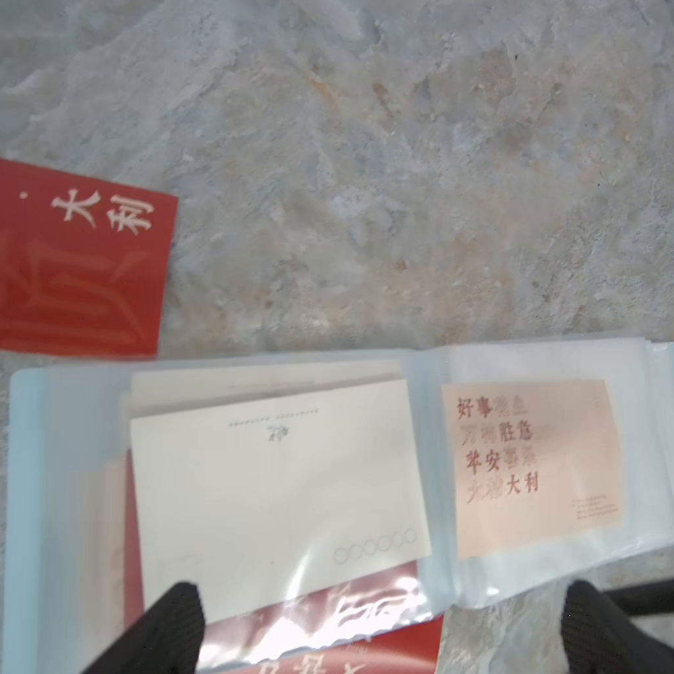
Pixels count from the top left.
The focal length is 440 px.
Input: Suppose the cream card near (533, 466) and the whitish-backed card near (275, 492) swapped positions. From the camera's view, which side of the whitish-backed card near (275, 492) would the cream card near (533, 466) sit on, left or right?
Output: left
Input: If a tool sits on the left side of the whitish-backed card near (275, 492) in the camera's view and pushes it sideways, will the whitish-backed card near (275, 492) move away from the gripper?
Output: no
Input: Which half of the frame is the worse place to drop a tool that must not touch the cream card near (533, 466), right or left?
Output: right
